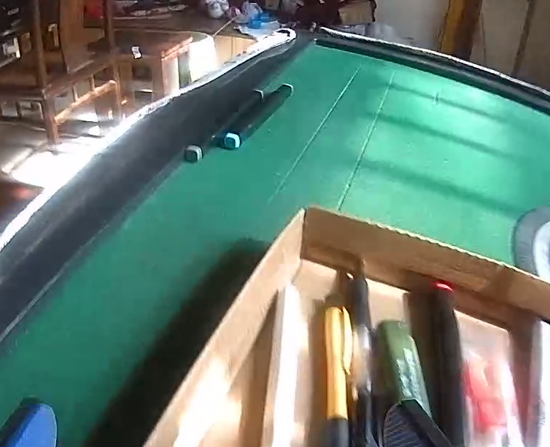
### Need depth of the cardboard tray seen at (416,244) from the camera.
Roughly 25.1cm

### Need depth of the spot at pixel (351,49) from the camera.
Roughly 66.0cm

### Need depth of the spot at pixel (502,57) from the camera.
Roughly 202.9cm

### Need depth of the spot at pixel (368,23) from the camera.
Roughly 223.3cm

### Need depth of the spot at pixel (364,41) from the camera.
Roughly 67.8cm

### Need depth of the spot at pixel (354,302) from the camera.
Roughly 24.2cm

